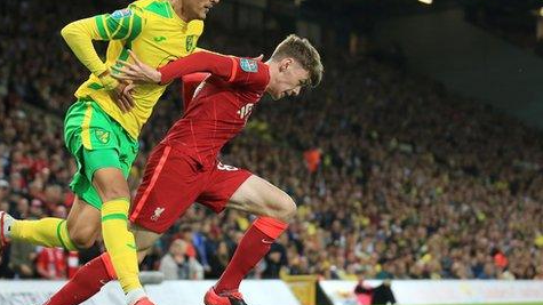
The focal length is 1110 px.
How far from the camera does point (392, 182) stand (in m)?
31.3

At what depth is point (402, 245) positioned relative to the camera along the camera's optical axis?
86.2 ft

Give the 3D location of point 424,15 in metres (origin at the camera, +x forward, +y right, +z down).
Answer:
(45.34, 6.23, -5.58)

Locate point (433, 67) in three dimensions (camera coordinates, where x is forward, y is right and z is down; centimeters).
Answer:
(4548, 662, -345)

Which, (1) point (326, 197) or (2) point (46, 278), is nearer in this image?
(2) point (46, 278)

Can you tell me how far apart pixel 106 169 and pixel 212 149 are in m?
1.14

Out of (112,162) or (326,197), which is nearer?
(112,162)

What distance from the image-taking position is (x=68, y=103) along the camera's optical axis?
25.5 m

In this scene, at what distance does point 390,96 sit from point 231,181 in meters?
31.3

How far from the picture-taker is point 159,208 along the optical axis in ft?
25.6

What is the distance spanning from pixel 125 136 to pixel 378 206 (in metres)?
22.0

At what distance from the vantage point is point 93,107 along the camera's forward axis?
747 centimetres

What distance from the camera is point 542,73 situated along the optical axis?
44390 mm

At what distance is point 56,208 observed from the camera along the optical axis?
57.2 feet

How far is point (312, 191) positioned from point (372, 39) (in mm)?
19467

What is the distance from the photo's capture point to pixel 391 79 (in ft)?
134

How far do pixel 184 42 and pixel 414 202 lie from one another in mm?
23017

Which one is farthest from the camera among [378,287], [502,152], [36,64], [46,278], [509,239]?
[502,152]

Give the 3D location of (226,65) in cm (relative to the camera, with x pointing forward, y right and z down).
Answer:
(770, -31, -60)

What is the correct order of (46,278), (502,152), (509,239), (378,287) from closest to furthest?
(46,278) < (378,287) < (509,239) < (502,152)

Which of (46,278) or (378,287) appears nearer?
(46,278)

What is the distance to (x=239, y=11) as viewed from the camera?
130ft

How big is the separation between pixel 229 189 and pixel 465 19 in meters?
38.7
